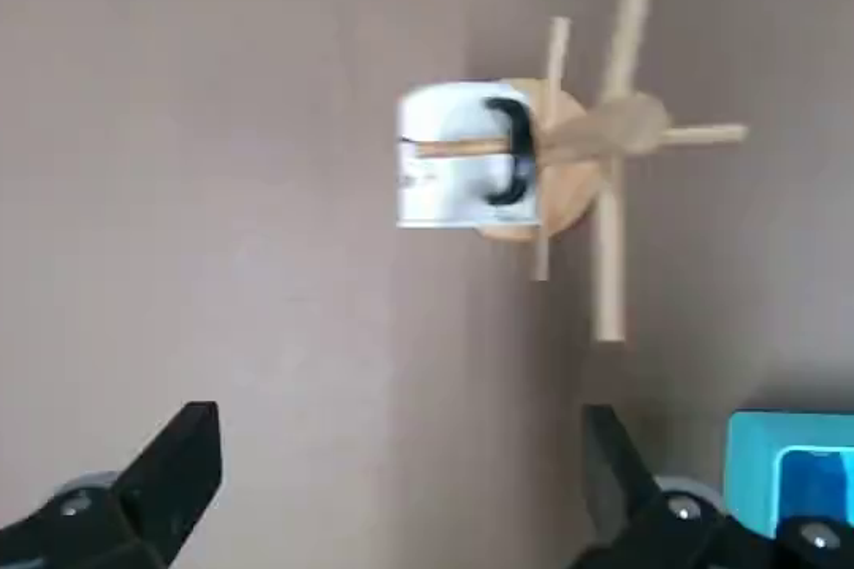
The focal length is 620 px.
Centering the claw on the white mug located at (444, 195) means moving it 0.9 cm right and 3.6 cm up.
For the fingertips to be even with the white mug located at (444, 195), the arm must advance 20.1 cm.
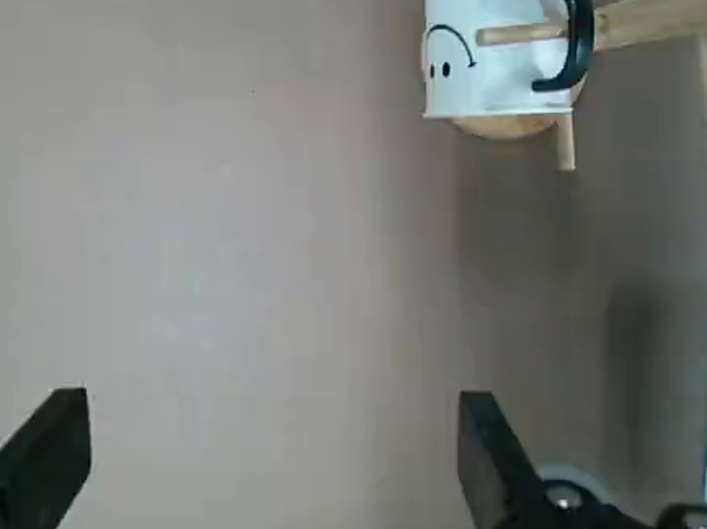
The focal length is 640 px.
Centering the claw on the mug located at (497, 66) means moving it 10.6 cm right and 9.6 cm up.
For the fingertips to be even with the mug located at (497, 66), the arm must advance 20.3 cm.
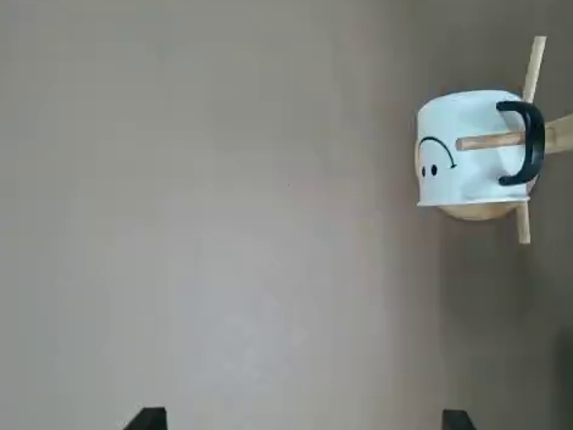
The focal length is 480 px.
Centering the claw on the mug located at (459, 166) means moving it 9.7 cm right and 9.7 cm up.
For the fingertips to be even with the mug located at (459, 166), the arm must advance 20.4 cm.
